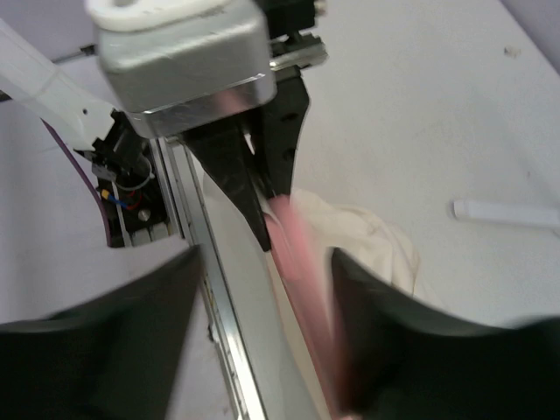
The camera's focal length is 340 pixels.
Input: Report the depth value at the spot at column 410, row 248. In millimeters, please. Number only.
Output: 533
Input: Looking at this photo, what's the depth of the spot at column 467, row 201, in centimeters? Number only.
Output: 53.7
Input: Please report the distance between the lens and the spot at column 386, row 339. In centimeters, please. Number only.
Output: 8.0
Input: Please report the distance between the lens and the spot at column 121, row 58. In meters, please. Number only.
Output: 0.080
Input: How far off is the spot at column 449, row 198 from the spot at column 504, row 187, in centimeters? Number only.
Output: 9.7
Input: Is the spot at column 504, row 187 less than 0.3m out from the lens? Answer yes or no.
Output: No.
